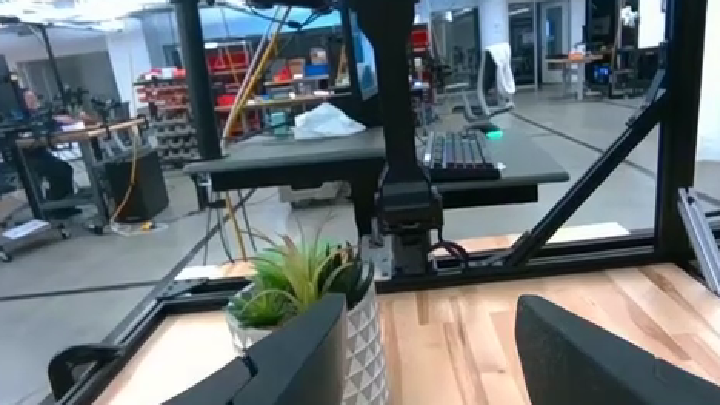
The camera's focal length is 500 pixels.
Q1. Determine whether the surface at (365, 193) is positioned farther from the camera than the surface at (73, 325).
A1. no

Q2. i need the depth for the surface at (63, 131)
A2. 3.95 m

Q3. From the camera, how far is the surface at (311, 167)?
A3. 0.98 m

